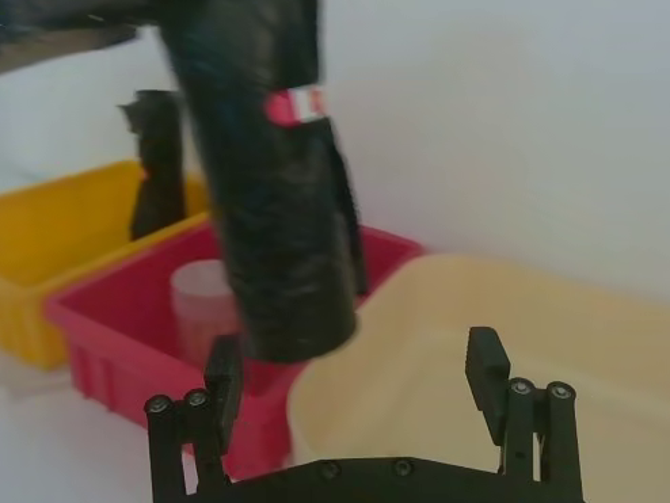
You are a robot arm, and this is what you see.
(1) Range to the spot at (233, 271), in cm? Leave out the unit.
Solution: 19.1
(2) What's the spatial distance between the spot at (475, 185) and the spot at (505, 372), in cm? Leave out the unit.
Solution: 29.2
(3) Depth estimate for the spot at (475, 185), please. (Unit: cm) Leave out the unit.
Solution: 43.0
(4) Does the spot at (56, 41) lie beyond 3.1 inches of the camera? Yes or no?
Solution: Yes.
